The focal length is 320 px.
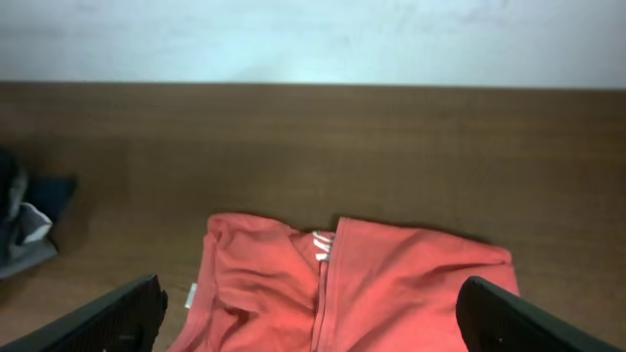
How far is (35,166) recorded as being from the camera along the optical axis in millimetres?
613

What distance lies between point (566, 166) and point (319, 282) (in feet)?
1.34

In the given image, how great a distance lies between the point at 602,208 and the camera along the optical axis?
435 millimetres

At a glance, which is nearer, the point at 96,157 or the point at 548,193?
the point at 548,193

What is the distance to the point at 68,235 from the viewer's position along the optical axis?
0.52 metres

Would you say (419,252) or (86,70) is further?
(86,70)

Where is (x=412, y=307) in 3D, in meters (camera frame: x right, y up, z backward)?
(0.120, -0.156, -0.370)

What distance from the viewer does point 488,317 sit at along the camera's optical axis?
8.0 cm

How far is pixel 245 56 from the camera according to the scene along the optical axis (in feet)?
1.95

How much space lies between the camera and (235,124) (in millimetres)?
602

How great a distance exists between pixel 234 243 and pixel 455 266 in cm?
29.4

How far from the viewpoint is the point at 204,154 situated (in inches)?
22.64

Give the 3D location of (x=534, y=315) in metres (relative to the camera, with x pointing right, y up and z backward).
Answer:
(0.048, -0.030, -0.067)

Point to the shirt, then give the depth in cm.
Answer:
[362, 284], 39.7 cm

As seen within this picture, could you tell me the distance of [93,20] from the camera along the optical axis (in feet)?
1.88

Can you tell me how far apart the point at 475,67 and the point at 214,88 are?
1.632 ft

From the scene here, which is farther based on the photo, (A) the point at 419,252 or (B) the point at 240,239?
(B) the point at 240,239

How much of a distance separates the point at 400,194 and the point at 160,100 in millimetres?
521
